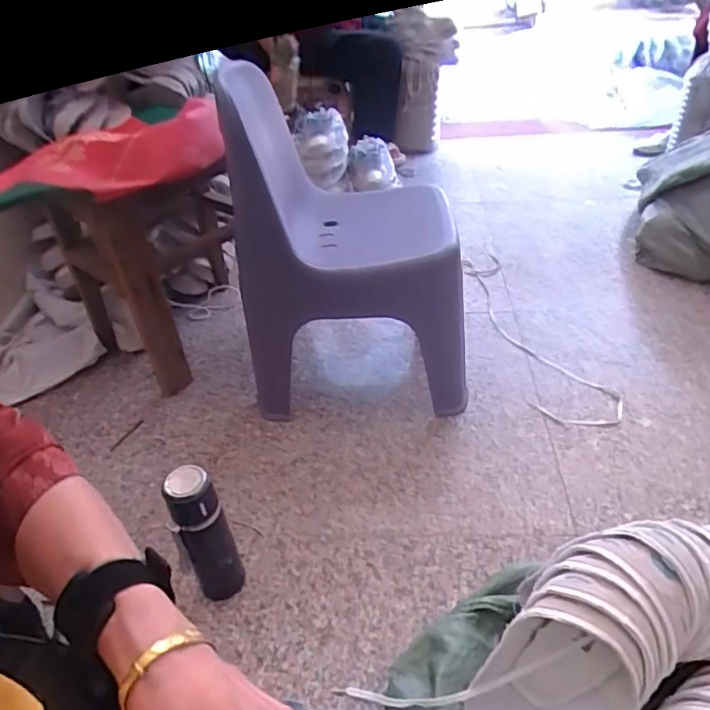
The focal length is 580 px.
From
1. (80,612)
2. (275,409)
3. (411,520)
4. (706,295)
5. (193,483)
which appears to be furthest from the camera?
(706,295)

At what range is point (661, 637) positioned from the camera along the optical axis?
2.012 feet

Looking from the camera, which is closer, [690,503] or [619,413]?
[690,503]

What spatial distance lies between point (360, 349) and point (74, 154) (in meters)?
0.638

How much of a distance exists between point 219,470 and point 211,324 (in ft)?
1.319

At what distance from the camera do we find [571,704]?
0.669m

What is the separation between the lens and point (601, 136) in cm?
196.9

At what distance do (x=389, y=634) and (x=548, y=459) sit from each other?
0.419 metres

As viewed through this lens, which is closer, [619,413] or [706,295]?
[619,413]

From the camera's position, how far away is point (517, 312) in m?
1.317

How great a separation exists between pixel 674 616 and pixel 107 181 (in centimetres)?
93.3

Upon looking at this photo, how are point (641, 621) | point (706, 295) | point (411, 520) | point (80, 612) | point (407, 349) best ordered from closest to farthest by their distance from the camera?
point (80, 612) → point (641, 621) → point (411, 520) → point (407, 349) → point (706, 295)

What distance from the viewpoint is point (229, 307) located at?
133.1 centimetres

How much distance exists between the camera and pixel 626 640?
2.012 feet

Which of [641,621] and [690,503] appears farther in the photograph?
[690,503]

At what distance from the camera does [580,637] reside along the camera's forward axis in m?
0.657

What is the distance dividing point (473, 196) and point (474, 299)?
509 millimetres

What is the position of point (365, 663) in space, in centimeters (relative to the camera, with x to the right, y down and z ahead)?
(1.4, 41.2, 76.8)

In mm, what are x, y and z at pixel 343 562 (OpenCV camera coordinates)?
(-17, 320, 885)

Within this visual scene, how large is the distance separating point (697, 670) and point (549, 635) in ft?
0.555

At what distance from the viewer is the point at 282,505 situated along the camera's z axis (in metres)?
0.959

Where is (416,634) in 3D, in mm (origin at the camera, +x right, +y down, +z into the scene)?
(84, 383, 788)

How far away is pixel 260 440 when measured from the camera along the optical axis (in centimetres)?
106.9
